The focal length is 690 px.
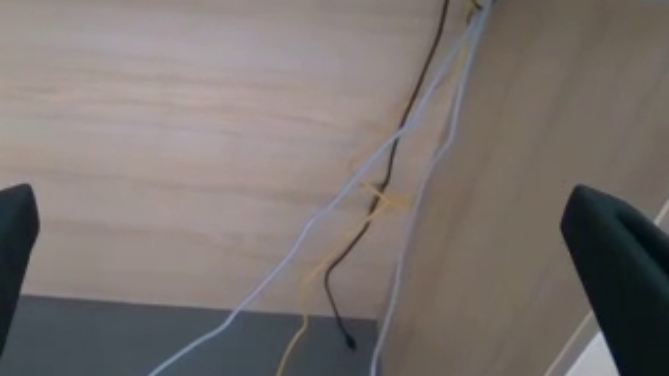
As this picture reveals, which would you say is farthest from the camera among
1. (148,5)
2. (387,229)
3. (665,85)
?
(387,229)

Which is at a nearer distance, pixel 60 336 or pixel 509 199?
pixel 509 199

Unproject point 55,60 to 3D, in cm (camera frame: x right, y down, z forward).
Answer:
(-39.1, -17.8, 98.3)

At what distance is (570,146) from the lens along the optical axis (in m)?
0.71

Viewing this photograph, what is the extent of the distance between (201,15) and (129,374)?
0.65 meters

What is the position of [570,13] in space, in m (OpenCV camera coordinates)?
(0.226, -0.167, 0.742)

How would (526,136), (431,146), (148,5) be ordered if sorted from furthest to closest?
(431,146) → (148,5) → (526,136)

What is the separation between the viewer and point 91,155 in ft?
3.61

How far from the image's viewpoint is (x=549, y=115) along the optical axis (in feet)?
2.50

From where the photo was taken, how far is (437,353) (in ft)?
3.34

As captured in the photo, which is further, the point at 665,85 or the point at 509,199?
the point at 509,199

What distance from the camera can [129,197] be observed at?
1160 millimetres

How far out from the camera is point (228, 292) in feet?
4.36

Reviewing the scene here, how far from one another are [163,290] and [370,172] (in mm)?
468

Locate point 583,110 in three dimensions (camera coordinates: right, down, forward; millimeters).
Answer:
(226, -69, 699)

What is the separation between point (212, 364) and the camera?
127.0 centimetres

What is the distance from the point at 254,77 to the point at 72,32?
25.5cm

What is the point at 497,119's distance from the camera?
897mm

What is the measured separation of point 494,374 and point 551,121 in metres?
0.29

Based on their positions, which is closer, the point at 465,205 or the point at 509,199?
the point at 509,199

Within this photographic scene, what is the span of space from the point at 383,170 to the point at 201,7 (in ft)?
1.25

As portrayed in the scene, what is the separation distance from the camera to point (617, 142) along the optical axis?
2.086 ft

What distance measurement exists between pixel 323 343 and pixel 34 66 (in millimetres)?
704
